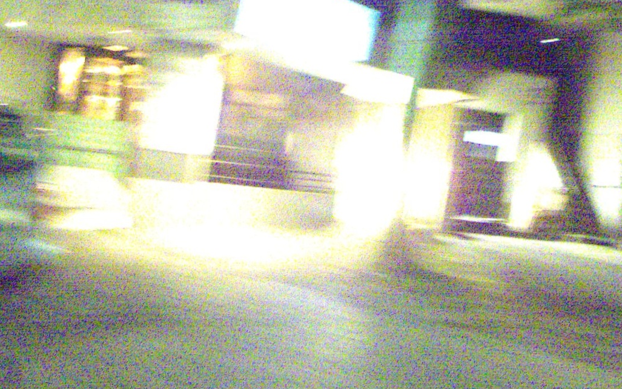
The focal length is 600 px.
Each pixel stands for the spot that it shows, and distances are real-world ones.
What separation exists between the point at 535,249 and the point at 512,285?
4312mm

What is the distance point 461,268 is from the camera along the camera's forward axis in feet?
29.3

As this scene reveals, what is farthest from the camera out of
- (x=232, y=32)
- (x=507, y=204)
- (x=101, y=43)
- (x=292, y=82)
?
(x=507, y=204)

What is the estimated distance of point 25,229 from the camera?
457 centimetres

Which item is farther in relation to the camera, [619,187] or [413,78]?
[619,187]

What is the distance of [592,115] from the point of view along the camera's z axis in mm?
16256

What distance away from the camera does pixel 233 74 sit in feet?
48.2

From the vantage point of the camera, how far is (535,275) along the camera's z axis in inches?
373

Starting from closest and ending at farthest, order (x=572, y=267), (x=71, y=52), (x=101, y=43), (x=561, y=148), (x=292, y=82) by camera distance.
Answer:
(x=101, y=43)
(x=572, y=267)
(x=71, y=52)
(x=292, y=82)
(x=561, y=148)

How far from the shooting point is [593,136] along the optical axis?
16049mm

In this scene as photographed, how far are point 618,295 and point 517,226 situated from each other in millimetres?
7639

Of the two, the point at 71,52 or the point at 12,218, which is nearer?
the point at 12,218

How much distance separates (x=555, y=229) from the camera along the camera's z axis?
1441cm

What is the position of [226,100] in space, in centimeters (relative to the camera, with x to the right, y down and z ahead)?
(-211, -226, 1482)

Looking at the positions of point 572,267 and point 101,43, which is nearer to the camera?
point 101,43

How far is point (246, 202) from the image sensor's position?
9.54 m

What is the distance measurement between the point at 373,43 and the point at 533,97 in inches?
375

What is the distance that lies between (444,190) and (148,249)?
5.64m

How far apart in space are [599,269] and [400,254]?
526cm

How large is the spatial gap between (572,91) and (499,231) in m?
6.03

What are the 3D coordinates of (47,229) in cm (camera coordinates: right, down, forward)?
(-211, 27, 480)

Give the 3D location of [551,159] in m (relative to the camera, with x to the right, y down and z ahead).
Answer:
(6.78, -0.96, 16.90)

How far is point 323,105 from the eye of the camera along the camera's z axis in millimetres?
13126
